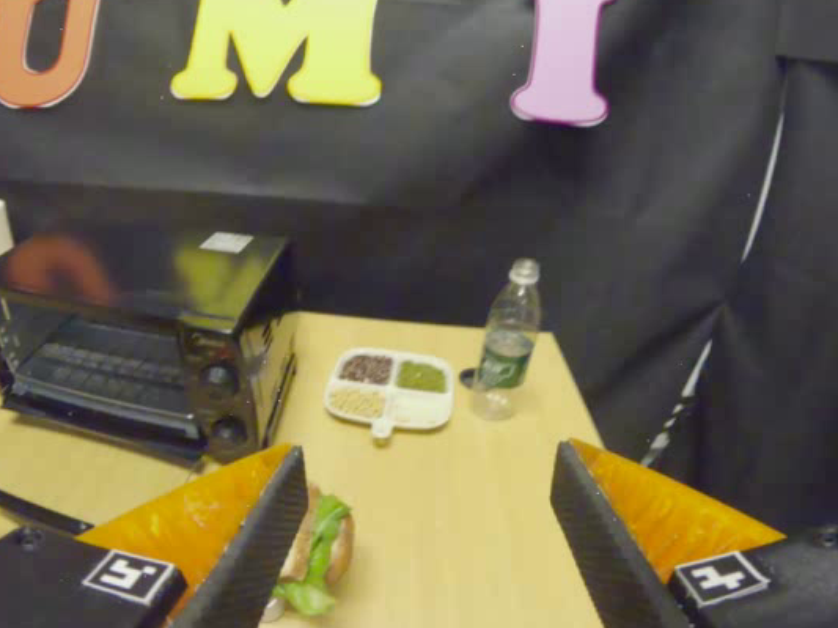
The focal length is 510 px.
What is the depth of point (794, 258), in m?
0.681
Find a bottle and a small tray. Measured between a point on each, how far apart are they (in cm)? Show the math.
Bottle: at (518, 304), depth ≈ 54.9 cm
Small tray: at (406, 406), depth ≈ 56.8 cm
Difference in the image plane ≈ 18.6 cm
Depth difference = 56.8 − 54.9 = 1.9 cm
Distance = √(difference in the image plane² + depth difference²) = √(18.6² + 1.9²) = 18.7 cm
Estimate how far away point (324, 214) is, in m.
0.832
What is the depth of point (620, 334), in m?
0.899
